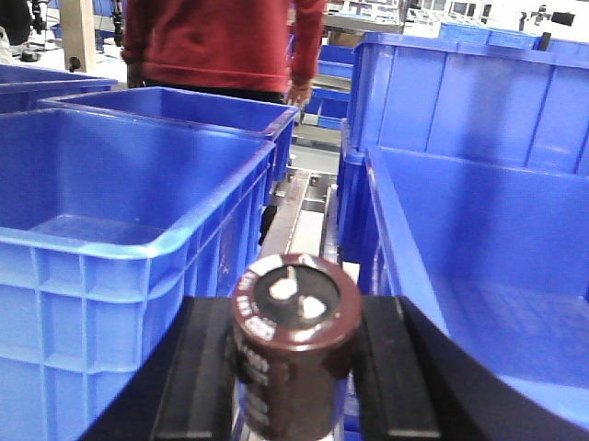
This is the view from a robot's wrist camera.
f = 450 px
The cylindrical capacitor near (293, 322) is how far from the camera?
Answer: About 9.2 cm
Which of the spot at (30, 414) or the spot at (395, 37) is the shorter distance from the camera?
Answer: The spot at (30, 414)
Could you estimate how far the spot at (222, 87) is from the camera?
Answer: About 115.1 cm
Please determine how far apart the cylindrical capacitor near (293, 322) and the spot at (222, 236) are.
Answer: About 32.5 cm
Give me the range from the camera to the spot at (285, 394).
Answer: About 9.3 cm
